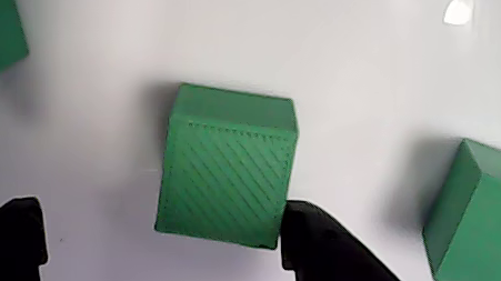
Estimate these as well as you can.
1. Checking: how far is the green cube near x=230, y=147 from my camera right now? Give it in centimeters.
approximately 9.1 centimeters
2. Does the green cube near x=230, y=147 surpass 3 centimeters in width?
no
